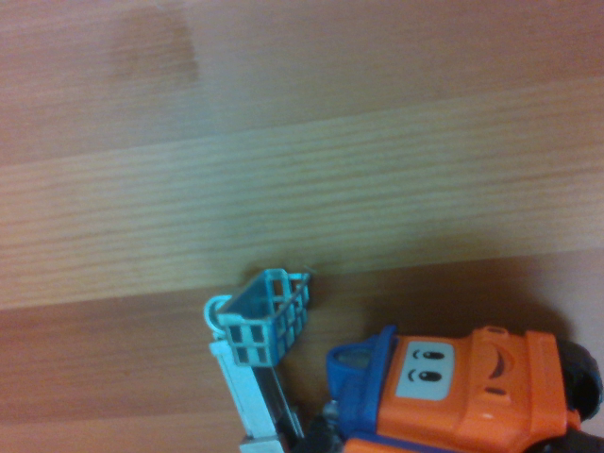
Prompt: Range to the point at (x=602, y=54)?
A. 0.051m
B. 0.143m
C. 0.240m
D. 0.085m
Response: B

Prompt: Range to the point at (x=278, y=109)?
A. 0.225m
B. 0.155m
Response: B

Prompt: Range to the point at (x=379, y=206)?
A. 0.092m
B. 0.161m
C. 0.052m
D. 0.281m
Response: B

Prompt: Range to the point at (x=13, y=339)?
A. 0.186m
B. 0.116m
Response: A

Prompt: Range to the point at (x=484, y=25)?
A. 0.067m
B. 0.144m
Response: B

